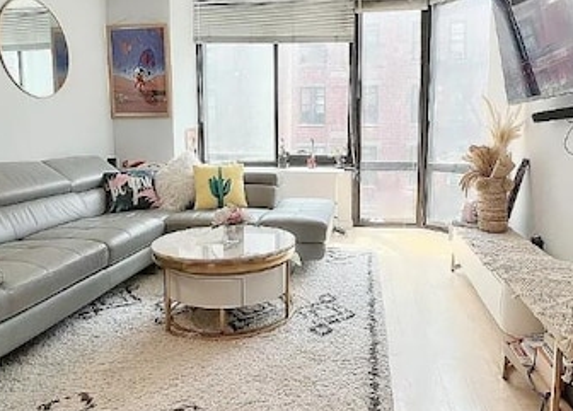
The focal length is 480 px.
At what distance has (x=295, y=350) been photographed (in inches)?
94.1

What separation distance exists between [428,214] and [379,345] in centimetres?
310

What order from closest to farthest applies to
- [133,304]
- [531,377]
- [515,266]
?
[531,377] → [515,266] → [133,304]

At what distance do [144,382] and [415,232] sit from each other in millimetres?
3637

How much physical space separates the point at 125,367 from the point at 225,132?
3812mm

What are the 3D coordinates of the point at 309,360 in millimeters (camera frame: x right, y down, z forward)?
(112, 734, 2278)

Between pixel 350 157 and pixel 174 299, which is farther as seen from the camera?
pixel 350 157

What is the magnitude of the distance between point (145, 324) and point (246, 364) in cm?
77

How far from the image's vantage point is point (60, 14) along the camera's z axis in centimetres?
421

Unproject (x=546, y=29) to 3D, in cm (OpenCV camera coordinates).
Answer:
(128, -86, 234)

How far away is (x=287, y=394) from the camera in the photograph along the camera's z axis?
1.99m

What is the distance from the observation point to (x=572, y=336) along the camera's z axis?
4.93 feet

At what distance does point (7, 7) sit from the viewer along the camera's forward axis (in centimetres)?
358

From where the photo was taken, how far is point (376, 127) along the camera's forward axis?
209 inches

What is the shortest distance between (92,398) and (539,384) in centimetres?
178

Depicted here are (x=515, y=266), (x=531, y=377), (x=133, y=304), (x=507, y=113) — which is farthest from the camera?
(x=507, y=113)

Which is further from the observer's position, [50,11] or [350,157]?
[350,157]

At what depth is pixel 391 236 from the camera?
497cm

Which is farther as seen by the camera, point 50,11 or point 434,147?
point 434,147

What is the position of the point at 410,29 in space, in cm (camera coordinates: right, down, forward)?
(131, -184, 507)

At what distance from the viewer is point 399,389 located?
2052 mm

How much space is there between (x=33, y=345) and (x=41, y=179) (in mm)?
1369

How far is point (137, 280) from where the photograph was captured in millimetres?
3598
